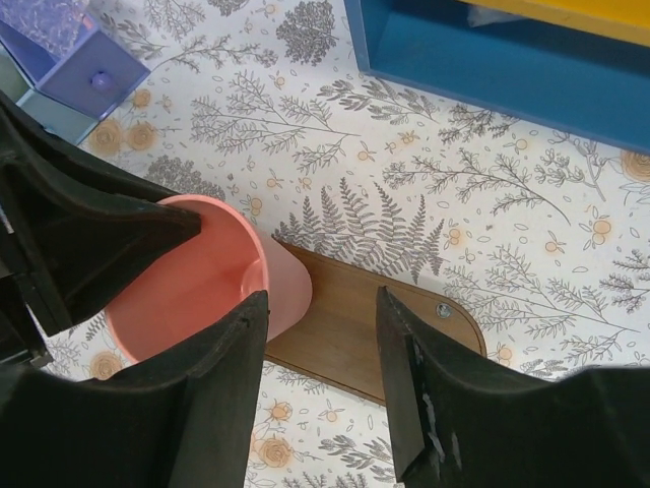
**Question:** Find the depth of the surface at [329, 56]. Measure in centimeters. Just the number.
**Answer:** 36.8

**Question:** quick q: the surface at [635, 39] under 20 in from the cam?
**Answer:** yes

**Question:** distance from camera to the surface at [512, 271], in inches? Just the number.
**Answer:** 13.2

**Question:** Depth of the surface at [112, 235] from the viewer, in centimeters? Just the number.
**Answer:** 16.9

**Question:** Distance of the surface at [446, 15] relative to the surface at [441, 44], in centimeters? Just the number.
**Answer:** 2.5

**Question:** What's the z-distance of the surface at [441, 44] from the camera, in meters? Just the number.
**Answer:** 0.339

